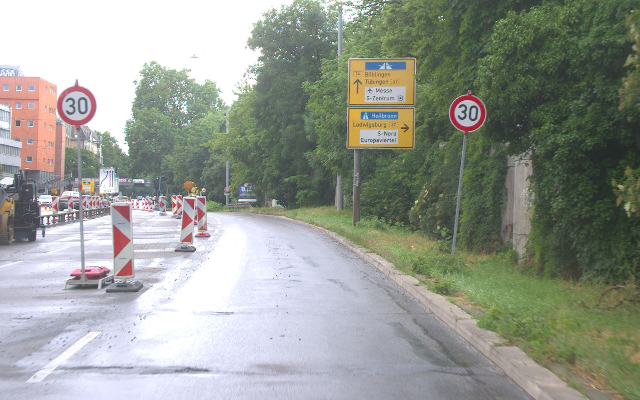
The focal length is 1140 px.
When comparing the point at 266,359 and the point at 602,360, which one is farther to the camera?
the point at 266,359

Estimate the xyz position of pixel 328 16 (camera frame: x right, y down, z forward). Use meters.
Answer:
(0.62, -10.68, 68.54)

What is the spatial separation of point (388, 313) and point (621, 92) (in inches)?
199

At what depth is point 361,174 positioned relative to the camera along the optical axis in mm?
56365

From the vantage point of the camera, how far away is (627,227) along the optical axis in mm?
17084

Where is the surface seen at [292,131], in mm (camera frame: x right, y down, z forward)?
(-1640, -4076, 72666)

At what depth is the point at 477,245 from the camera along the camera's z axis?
27632 millimetres

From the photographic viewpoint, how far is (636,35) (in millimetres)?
15722

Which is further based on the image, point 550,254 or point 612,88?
point 550,254

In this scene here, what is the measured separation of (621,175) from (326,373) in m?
9.05

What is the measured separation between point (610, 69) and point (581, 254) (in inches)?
151

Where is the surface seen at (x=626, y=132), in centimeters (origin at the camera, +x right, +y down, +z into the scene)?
(450, -92, 1666)

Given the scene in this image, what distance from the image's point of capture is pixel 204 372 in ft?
30.4

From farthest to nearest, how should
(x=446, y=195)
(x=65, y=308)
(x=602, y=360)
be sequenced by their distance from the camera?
1. (x=446, y=195)
2. (x=65, y=308)
3. (x=602, y=360)

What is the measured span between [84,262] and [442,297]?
33.4ft

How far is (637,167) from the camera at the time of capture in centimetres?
1667

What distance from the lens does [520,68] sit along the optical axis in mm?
18340

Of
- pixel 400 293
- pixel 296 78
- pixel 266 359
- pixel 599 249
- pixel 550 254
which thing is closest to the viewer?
pixel 266 359

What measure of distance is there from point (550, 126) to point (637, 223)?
2.26 meters

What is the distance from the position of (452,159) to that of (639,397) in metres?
34.5

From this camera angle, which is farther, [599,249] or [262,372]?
[599,249]

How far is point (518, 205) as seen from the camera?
2671 centimetres

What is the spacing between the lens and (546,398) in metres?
7.85
